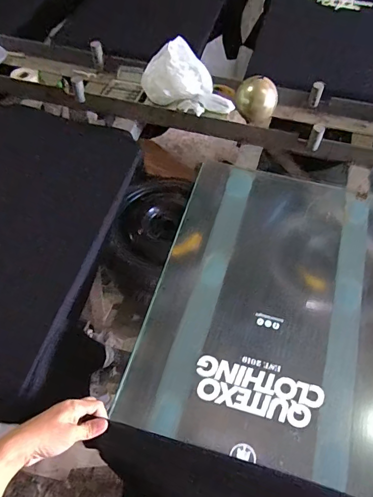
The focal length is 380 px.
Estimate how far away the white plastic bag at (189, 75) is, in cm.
87.2
